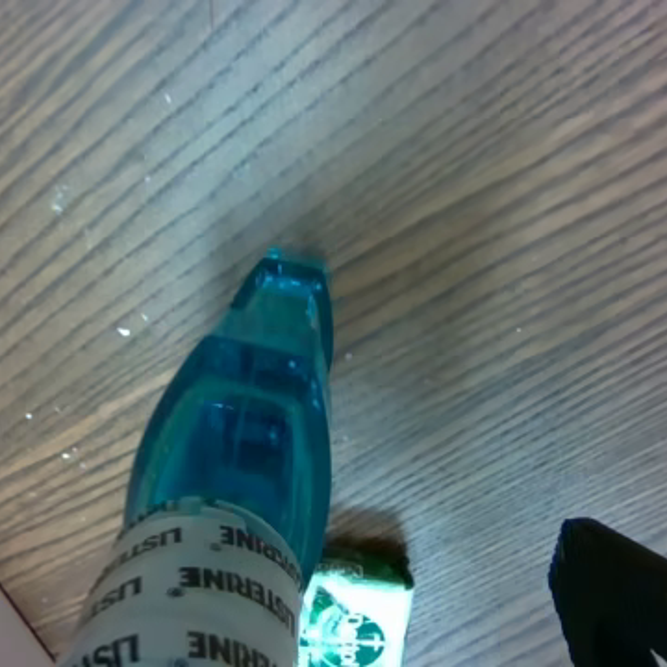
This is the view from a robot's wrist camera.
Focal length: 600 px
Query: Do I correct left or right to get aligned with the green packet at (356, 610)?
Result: right
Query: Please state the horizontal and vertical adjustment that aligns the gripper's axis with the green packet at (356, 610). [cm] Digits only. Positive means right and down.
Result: 3.8, 12.4
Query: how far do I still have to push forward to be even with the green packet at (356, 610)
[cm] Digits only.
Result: 9.5
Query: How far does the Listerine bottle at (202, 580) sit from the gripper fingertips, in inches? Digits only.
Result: 0.7
